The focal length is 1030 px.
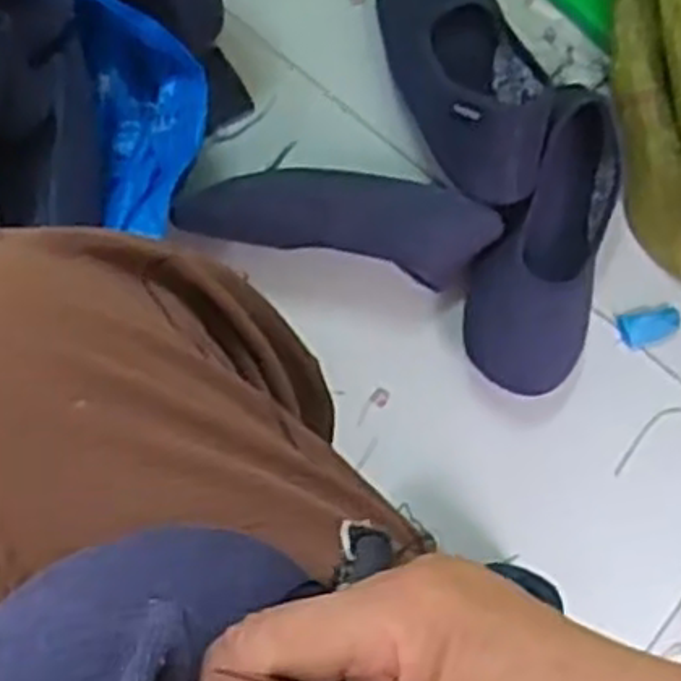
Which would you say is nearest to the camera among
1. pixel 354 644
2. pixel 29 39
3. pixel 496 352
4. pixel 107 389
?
pixel 354 644

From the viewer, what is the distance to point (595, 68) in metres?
0.918

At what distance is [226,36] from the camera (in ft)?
2.867

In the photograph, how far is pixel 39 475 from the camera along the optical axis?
0.315m

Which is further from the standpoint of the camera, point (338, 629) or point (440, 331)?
point (440, 331)

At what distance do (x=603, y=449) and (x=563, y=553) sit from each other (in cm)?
9.4

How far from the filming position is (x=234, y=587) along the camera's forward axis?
285 mm

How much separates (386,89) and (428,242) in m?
0.155

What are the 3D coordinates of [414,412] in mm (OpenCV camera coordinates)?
(59, 59, 827)

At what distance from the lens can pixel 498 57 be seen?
0.877 meters

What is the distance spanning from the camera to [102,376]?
321mm

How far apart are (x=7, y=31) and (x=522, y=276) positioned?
41.3 cm

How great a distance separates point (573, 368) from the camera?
33.65 inches

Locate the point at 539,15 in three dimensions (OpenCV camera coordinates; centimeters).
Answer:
(17.1, -27.9, 92.8)

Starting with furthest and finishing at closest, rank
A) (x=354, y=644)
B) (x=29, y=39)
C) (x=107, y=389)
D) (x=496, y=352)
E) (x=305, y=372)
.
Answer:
(x=496, y=352)
(x=29, y=39)
(x=305, y=372)
(x=107, y=389)
(x=354, y=644)

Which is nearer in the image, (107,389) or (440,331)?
(107,389)

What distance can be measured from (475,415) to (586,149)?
0.229 meters

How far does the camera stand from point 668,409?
878 millimetres

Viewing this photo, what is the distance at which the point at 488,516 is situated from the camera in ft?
2.710

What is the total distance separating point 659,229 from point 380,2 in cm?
29.9

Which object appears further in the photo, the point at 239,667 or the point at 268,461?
the point at 268,461

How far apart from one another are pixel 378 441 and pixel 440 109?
0.268 meters

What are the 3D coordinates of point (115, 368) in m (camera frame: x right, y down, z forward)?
(-0.071, 0.009, 0.323)
